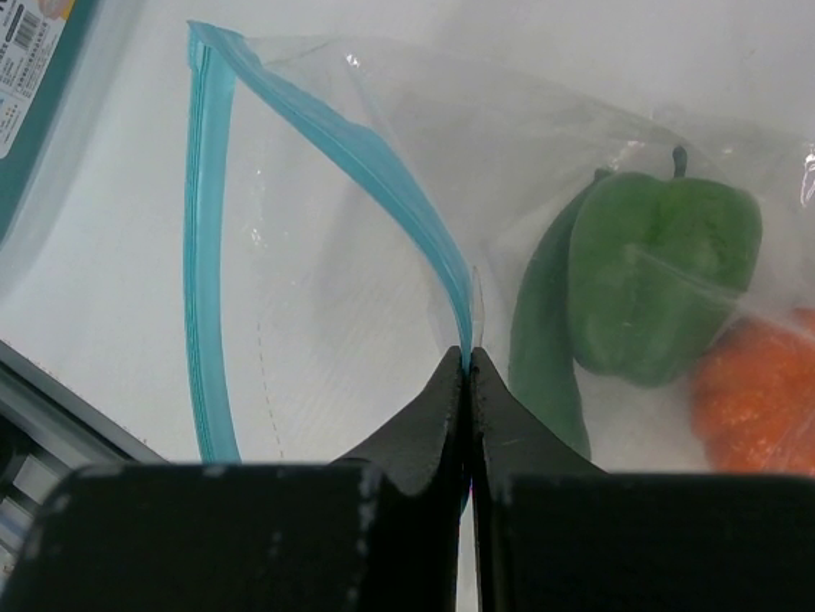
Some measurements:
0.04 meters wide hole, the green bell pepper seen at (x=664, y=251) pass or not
No.
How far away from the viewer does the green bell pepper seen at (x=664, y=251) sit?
About 267 millimeters.
